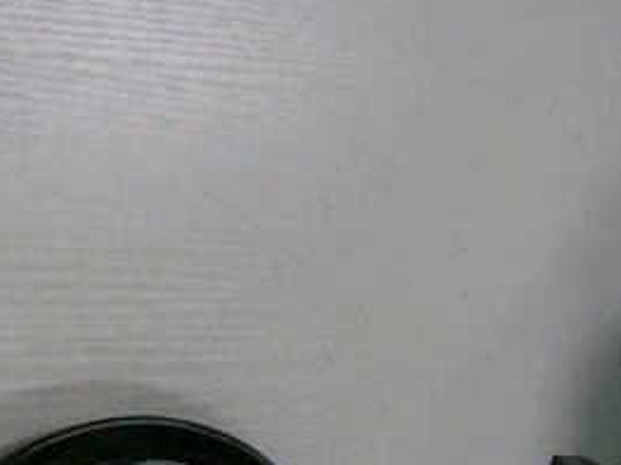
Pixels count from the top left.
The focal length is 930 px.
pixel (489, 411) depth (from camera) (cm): 36.4
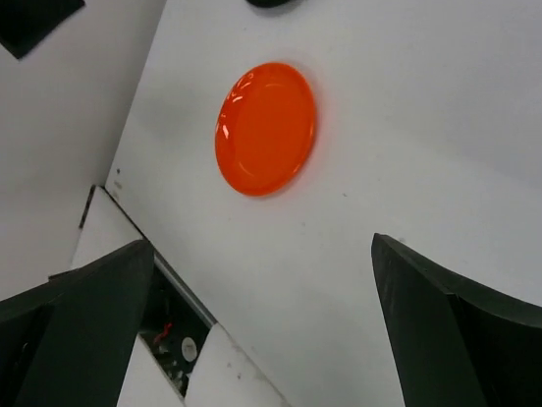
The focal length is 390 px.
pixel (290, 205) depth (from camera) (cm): 41.6
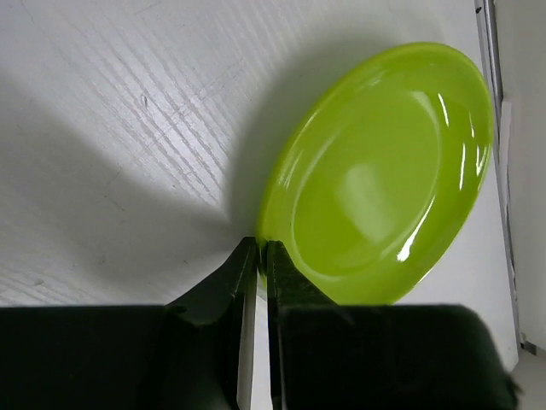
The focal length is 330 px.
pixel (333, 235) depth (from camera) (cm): 17.6
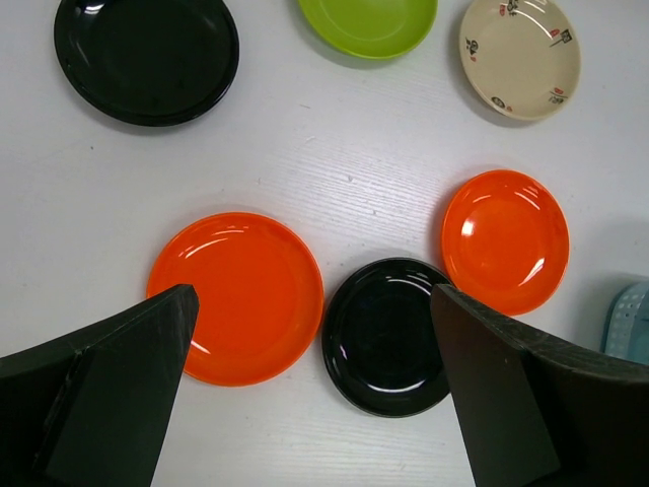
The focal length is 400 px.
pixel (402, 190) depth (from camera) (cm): 40.2
